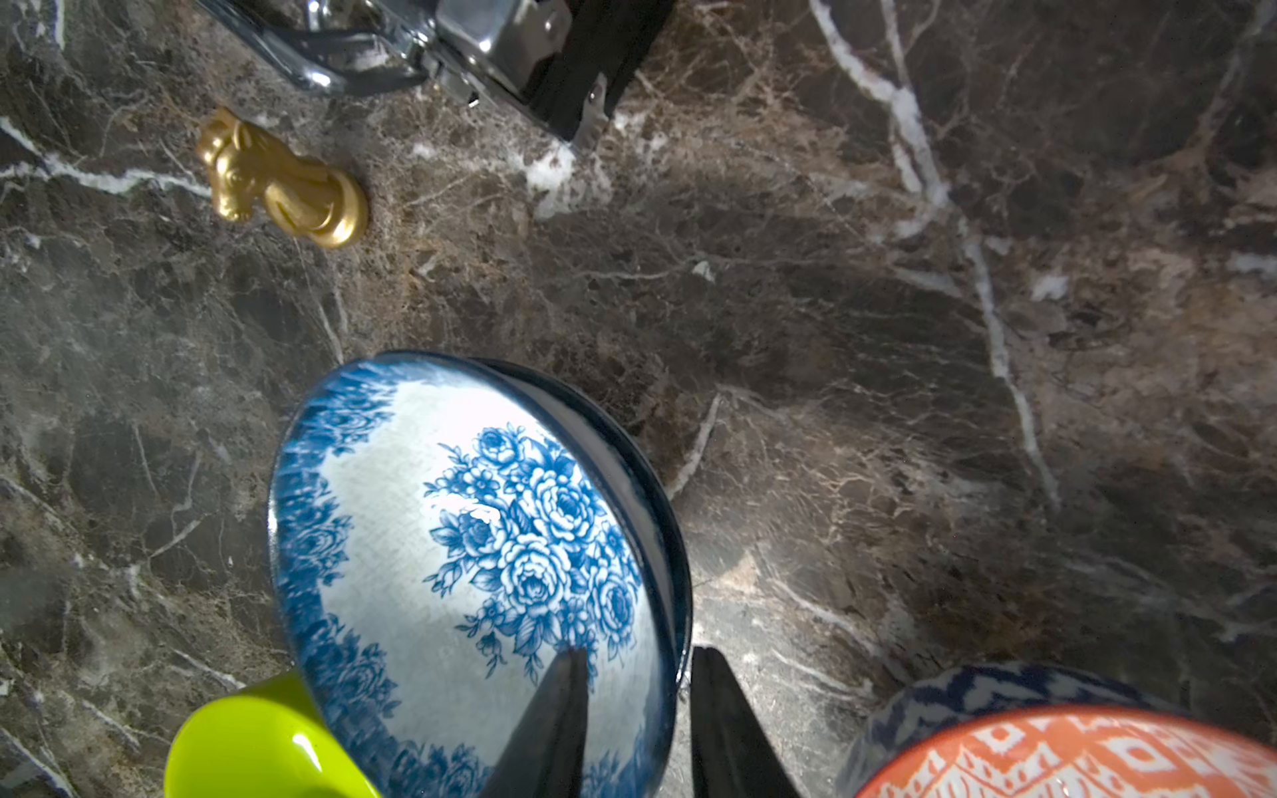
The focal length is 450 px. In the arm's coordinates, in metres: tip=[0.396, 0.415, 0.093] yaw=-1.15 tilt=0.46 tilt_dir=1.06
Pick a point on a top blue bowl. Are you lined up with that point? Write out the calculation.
Top blue bowl: at (449, 552)
Where the gripper would land: (691, 537)
Gap right in the image ≈ -0.074 m
Gap up in the image ≈ 0.000 m
Image right, in the arm's axes = (cos(yaw), sin(yaw)) = (cos(-1.15), sin(-1.15)) = (0.408, -0.913)
Image up, in the arm's axes = (-sin(yaw), cos(yaw)) = (0.913, 0.408)
Move = gap right × image right + gap up × image up = -0.074 × (0.408, -0.913) + 0.000 × (0.913, 0.408) = (-0.030, 0.068) m
Target = tip + move = (0.396, 0.415) + (-0.030, 0.068) = (0.366, 0.483) m
Length of the move = √((-0.030)² + 0.068²) = 0.074 m
Lined up (within 0.02 m)? 0.074 ≥ 0.02, so no
